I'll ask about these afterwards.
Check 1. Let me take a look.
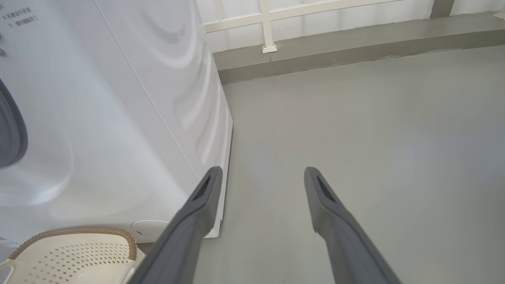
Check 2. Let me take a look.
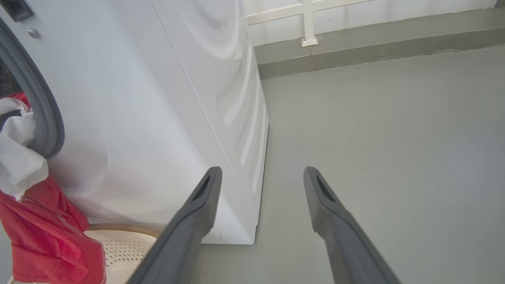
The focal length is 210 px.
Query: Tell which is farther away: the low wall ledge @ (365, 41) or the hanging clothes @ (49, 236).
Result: low wall ledge
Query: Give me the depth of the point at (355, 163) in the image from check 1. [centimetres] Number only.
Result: 57.8
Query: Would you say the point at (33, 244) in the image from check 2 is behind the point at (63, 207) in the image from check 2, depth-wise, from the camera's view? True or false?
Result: false
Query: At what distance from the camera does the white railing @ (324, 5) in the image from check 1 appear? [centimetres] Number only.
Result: 101.8
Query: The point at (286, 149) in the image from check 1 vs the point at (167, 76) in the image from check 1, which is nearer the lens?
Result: point at (167, 76) in the image from check 1
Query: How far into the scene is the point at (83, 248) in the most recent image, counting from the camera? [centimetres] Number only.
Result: 31.4
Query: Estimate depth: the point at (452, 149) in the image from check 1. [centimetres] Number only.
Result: 55.0
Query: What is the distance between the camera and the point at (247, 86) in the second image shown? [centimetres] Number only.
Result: 49.3
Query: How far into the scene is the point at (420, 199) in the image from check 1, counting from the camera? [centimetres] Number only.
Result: 46.5
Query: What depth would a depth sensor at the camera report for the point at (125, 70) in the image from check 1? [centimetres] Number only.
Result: 23.7
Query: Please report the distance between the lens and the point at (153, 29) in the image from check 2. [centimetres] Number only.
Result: 18.3
